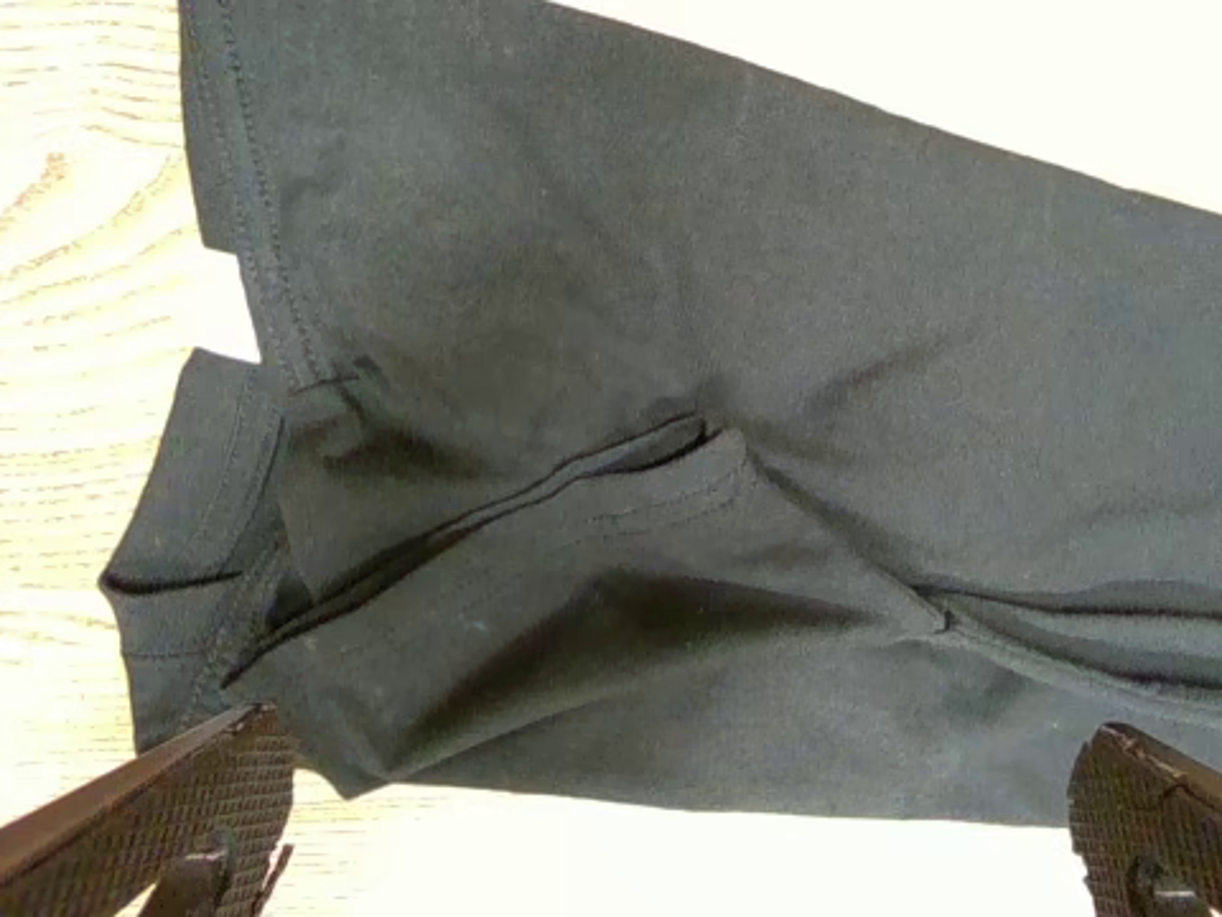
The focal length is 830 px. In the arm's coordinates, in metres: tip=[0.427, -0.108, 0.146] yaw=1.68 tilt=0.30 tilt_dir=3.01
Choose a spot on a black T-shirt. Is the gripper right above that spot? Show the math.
Black T-shirt: pixel (800, 454)
Spot straight below the gripper: (647, 487)
Gap right in the picture ≈ 0.044 m
Gap up in the picture ≈ 0.011 m
Picture right, in the arm's axes = (cos(yaw), sin(yaw)) = (cos(1.68), sin(1.68)) = (-0.109, 0.994)
Picture up, in the arm's axes = (-sin(yaw), cos(yaw)) = (-0.994, -0.109)
Move = gap right · picture right + gap up · picture up = 0.044 · (-0.109, 0.994) + 0.011 · (-0.994, -0.109) = (-0.016, 0.043) m
New position = tip + move = (0.427, -0.108) + (-0.016, 0.043) = (0.411, -0.065) m
Length of the move = √((-0.016)² + 0.043²) = 0.046 m
Lined up (within 0.02 m)? 0.046 ≥ 0.02, so no
